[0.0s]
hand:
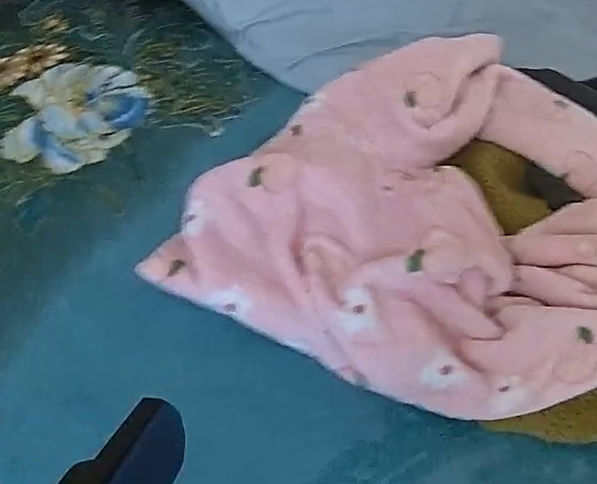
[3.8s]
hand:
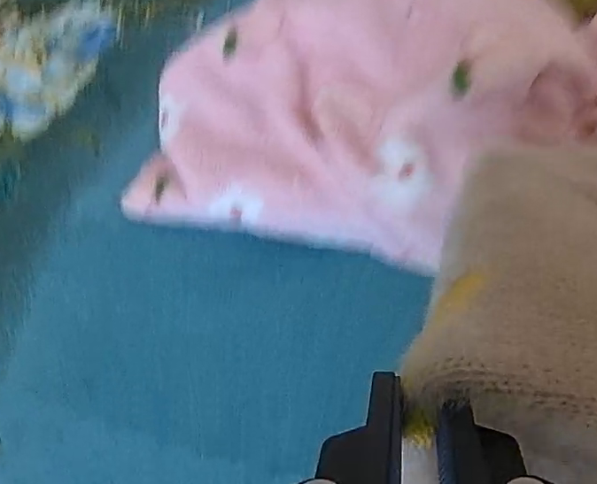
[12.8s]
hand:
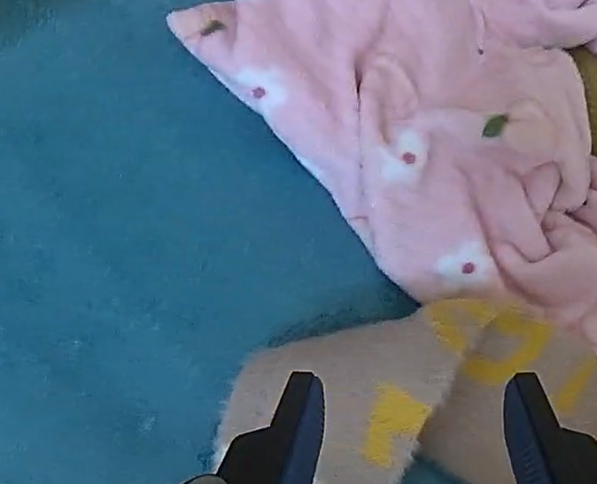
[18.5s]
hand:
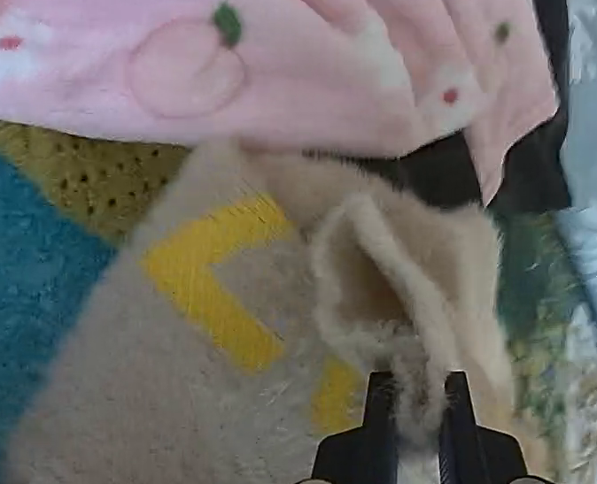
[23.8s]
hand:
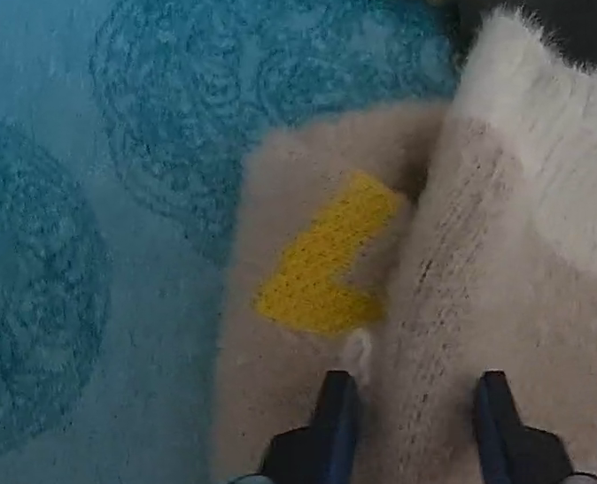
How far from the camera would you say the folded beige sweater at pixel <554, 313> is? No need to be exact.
About 14 cm.
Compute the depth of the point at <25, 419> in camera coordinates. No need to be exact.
Depth: 13 cm.
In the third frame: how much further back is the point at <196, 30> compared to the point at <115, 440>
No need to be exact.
Roughly 10 cm.
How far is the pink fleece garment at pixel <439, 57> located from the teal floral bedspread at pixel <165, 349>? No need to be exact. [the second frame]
They're about 23 cm apart.
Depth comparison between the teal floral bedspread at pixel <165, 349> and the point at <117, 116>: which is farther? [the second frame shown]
The point at <117, 116> lies farther out.
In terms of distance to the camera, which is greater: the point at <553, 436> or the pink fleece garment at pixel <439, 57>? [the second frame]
The pink fleece garment at pixel <439, 57> is more distant.
